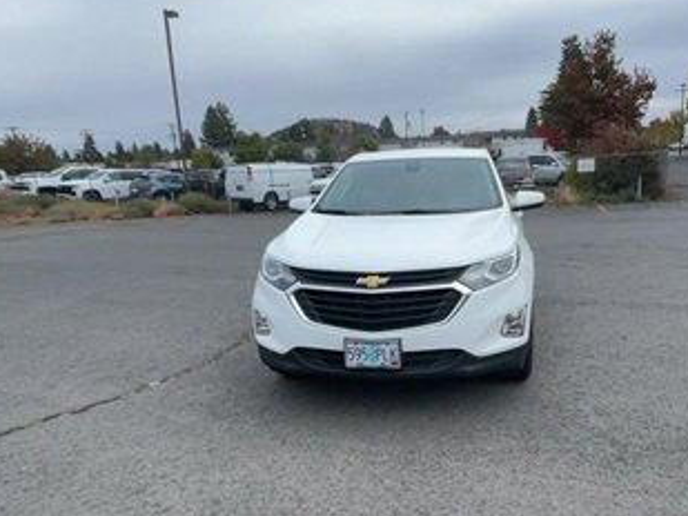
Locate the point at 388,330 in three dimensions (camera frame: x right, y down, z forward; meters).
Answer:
(0.27, 0.43, 4.01)

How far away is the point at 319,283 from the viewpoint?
419 cm

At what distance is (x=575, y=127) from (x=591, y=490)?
51.0 m

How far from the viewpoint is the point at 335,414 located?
436 centimetres

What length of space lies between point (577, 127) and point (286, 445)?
50.7 m

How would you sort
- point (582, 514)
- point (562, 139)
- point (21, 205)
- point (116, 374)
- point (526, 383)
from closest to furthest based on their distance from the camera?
point (582, 514) → point (526, 383) → point (116, 374) → point (21, 205) → point (562, 139)

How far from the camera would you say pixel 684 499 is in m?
3.07

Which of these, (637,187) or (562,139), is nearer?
(637,187)

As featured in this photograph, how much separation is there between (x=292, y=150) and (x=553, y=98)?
103 ft

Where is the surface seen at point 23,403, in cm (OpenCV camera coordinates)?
(-229, 106, 516)

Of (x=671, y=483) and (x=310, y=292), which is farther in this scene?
(x=310, y=292)

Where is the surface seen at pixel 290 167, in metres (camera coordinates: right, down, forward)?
(-2.09, -3.68, 28.90)

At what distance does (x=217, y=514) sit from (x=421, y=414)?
148cm

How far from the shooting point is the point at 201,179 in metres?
37.1

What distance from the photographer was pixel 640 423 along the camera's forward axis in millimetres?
3958

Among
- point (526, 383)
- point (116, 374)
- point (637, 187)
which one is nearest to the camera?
point (526, 383)

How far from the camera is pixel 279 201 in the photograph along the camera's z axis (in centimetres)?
2850

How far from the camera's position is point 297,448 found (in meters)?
3.95

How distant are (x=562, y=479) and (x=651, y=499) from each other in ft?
1.45

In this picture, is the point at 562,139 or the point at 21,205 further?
the point at 562,139

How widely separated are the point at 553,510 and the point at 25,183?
47286 mm

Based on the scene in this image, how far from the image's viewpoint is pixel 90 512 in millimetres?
3449

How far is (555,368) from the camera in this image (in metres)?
5.04
